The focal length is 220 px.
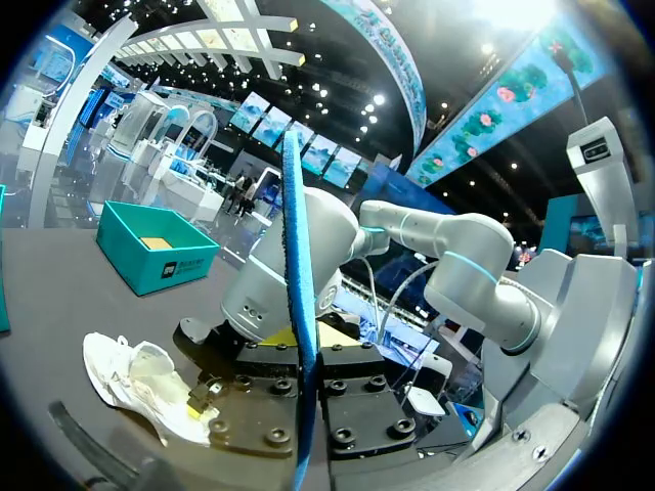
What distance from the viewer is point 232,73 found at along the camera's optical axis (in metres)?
4.860

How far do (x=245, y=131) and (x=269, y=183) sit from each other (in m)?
2.000

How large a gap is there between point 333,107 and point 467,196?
486.5 cm

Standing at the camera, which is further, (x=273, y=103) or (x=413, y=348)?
(x=273, y=103)

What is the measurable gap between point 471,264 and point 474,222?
0.068m

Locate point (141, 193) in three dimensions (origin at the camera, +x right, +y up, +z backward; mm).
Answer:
(-3274, 937, -2896)

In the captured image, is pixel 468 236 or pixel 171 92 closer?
pixel 468 236

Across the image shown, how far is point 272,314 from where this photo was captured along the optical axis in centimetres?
21.5

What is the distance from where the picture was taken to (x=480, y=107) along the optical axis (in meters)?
2.577

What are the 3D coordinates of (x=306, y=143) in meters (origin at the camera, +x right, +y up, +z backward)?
(-0.422, 3.148, -6.230)

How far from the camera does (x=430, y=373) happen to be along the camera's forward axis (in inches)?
52.95

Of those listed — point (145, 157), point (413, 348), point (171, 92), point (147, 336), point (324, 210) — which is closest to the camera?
point (324, 210)

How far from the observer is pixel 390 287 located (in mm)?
2311

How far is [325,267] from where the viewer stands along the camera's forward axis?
23.8 centimetres

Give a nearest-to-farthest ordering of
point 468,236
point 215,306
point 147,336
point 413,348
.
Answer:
point 468,236 < point 147,336 < point 215,306 < point 413,348

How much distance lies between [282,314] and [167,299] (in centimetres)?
48.5

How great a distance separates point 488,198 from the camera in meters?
4.794

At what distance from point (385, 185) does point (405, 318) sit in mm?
1554

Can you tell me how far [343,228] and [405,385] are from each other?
5.465 feet

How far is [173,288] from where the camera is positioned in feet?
1.812

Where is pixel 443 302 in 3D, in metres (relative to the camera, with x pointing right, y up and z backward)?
(0.202, -0.094, -0.304)

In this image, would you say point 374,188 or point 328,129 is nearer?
point 374,188

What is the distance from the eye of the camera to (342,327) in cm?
169.3
